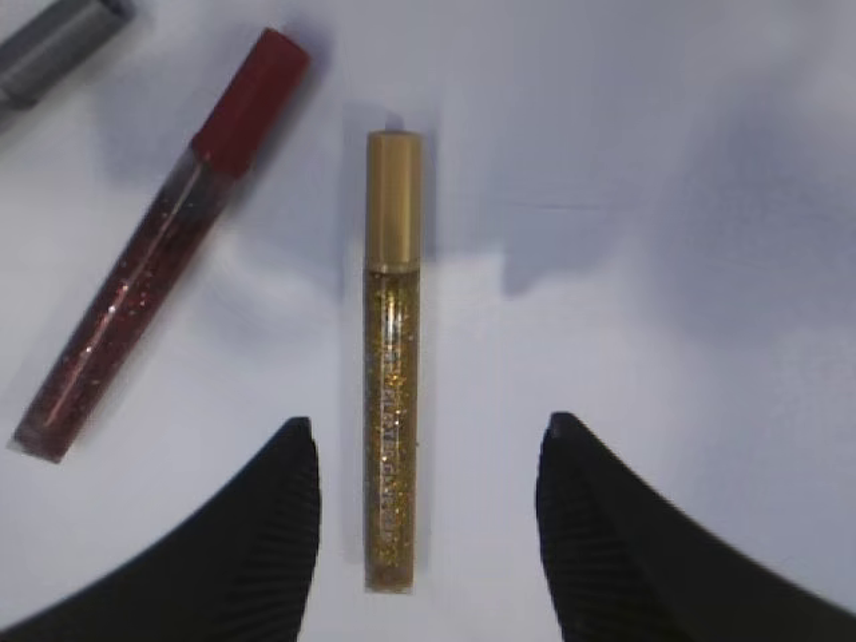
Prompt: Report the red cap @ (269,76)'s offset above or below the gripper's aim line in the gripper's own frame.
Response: Up 5.7 centimetres

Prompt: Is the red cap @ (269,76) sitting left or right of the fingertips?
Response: Left

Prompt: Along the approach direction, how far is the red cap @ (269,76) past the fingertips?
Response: 5.5 centimetres

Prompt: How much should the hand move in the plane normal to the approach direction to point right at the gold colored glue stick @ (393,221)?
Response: Left 0.6 centimetres / up 2.6 centimetres

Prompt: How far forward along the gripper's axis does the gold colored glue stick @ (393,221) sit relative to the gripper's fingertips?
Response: 4.8 centimetres

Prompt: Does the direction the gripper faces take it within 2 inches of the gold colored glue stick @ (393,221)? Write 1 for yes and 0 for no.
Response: 1

